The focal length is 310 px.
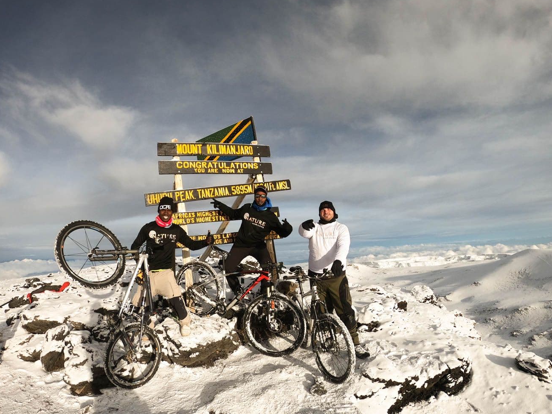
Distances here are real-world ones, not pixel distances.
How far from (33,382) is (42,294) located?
3283 millimetres

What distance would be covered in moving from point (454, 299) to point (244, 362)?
16917mm

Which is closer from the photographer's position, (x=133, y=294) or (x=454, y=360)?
(x=454, y=360)

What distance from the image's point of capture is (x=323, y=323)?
5.63 metres

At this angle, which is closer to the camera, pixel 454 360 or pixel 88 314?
pixel 454 360

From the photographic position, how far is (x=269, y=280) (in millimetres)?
6368

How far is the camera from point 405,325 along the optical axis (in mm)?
7425

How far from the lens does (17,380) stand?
536 centimetres

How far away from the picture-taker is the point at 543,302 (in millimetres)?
15061

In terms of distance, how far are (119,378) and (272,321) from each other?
3135 millimetres

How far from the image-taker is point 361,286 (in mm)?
11276

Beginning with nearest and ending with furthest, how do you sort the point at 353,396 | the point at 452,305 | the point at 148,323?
the point at 353,396 → the point at 148,323 → the point at 452,305

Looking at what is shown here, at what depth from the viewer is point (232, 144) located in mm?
9472

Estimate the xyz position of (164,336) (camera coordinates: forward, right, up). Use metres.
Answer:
(6.31, -2.43, -2.84)

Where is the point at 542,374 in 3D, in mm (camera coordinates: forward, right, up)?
(6068, 5169, -3302)

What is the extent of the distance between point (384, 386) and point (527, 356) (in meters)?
3.52

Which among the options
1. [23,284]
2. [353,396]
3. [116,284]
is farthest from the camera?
[23,284]

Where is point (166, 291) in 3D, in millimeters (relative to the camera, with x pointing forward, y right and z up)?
(6246, -2334, -1811)

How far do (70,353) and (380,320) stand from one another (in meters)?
6.98

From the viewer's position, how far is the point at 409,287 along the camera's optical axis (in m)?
13.8

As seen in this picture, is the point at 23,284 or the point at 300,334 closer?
the point at 300,334

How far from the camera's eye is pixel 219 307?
285 inches

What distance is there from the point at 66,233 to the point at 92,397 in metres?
3.35
